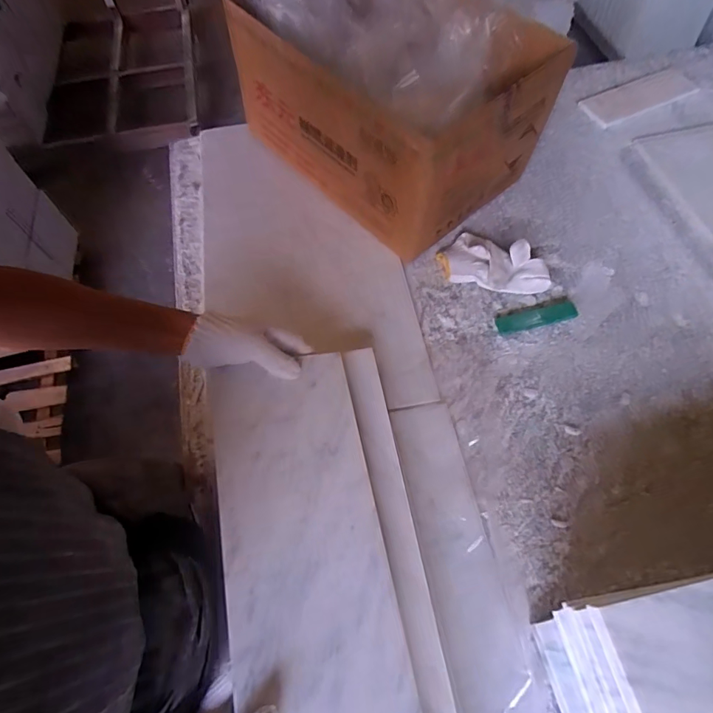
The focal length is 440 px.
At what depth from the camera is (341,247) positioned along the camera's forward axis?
68.6cm

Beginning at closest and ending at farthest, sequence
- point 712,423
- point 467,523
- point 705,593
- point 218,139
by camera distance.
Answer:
point 705,593 < point 467,523 < point 712,423 < point 218,139

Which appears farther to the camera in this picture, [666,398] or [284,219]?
[284,219]

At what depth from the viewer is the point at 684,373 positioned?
59.8cm

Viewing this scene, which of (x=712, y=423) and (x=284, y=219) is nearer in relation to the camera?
(x=712, y=423)

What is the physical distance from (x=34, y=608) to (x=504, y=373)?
53.9 cm

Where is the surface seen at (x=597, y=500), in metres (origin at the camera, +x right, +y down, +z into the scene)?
(0.281, 0.167, 0.530)

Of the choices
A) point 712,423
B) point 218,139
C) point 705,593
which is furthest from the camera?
point 218,139

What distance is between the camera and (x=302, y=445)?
462 millimetres

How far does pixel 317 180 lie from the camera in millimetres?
720

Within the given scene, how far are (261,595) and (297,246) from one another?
49.9cm

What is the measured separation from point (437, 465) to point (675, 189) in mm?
640

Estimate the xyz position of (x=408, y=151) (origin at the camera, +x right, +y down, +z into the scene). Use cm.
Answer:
(6.1, -24.3, 51.4)

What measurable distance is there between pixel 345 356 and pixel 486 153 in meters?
0.319

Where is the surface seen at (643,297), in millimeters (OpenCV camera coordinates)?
(416, -87, 649)

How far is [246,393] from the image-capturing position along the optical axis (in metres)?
0.466

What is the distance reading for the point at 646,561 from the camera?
0.502 meters

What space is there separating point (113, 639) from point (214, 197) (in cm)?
72.6

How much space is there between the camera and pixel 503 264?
2.156 feet

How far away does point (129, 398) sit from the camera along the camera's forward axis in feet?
4.787

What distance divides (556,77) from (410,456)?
52.1 centimetres

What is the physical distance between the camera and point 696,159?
0.769 m

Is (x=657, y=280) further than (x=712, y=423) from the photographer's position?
Yes
